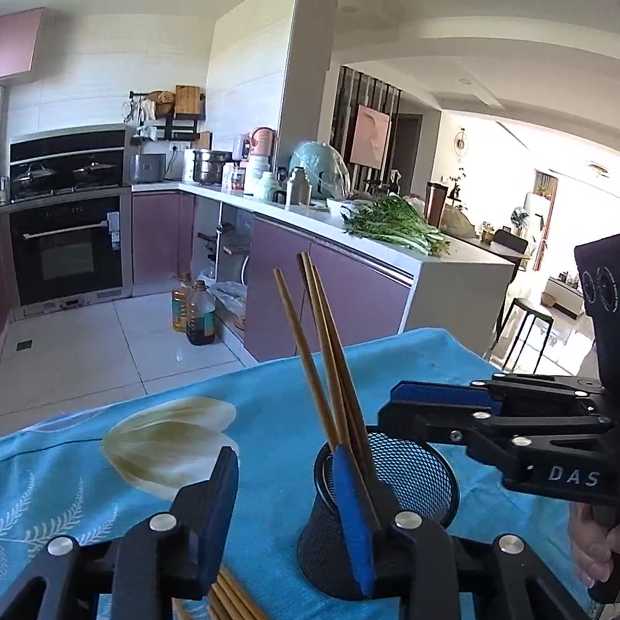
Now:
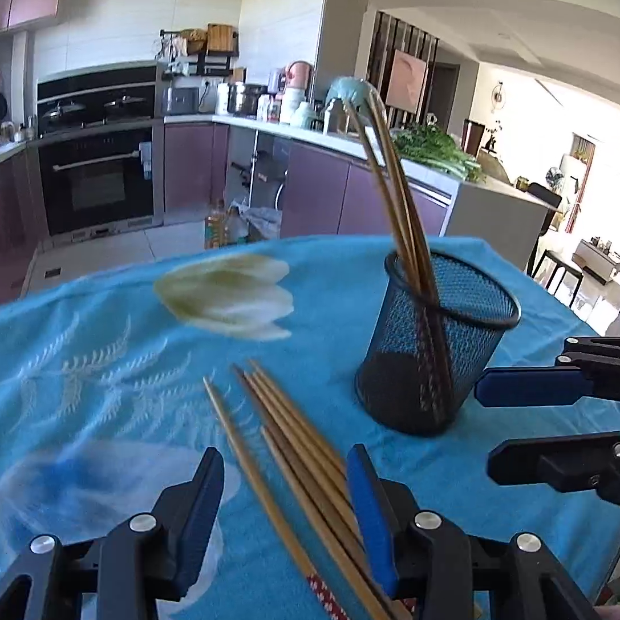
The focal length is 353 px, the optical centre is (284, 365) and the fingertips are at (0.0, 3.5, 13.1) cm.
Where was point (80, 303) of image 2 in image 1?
[34, 462]
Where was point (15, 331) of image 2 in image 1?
out of view
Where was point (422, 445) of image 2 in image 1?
[360, 608]
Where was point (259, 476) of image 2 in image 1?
out of view
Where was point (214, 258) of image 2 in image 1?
[160, 406]
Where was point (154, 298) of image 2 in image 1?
[103, 458]
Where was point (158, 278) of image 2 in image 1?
[106, 433]
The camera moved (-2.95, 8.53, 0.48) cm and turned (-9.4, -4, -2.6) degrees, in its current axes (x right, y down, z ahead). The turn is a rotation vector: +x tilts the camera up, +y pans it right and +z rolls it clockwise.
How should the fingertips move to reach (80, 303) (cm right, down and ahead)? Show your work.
Match in image 1: (34, 462)
Lens distortion: too large to triangulate
Depth ≈ 25.9 cm
Right of the camera ≈ -17.3 cm
Down from the camera ≈ -5.2 cm
From the fingertips = (right, down, depth) - fingertips = (-17.3, -5.2, 25.9) - (0.0, 3.5, 13.1) = (-17.3, -8.7, 12.8) cm
If I closed now, would that point be between the fingertips? no
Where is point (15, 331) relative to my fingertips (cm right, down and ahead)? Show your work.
Match in image 1: out of view, so can't triangulate
Depth ≈ 22.9 cm
Right of the camera ≈ -22.4 cm
Down from the camera ≈ -2.9 cm
From the fingertips = (right, down, depth) - fingertips = (-22.4, -2.9, 22.9) - (0.0, 3.5, 13.1) = (-22.4, -6.4, 9.8) cm
If I closed now, would that point be between the fingertips? no
